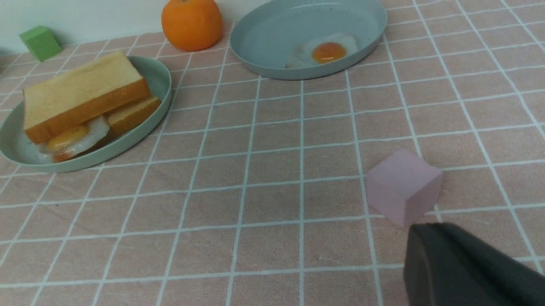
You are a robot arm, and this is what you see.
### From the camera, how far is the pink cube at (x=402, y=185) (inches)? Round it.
Roughly 10 in from the viewpoint.

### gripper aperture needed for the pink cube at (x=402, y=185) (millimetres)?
The pink cube at (x=402, y=185): about 52 mm.

